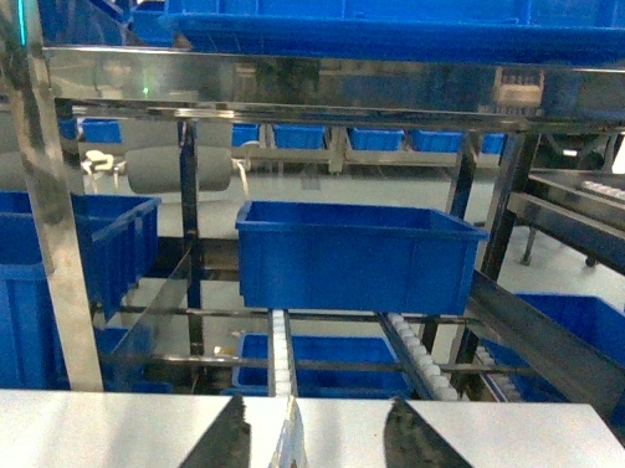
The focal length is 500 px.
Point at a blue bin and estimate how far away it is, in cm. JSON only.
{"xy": [296, 277], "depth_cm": 95.2}
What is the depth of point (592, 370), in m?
0.71
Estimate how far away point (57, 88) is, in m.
0.40
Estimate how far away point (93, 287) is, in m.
0.51
